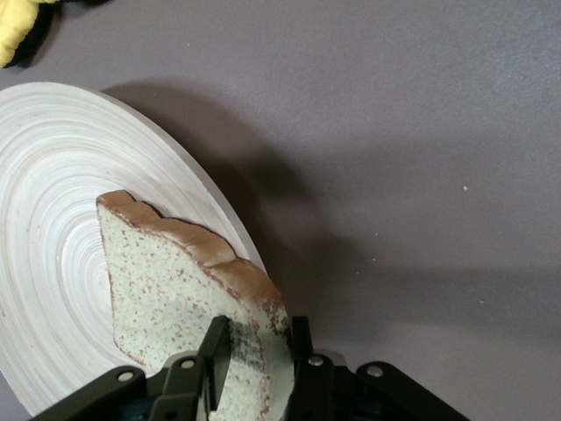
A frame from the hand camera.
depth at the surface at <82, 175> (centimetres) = 22.5
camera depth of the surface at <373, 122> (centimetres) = 16.6
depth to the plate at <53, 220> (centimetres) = 25.5
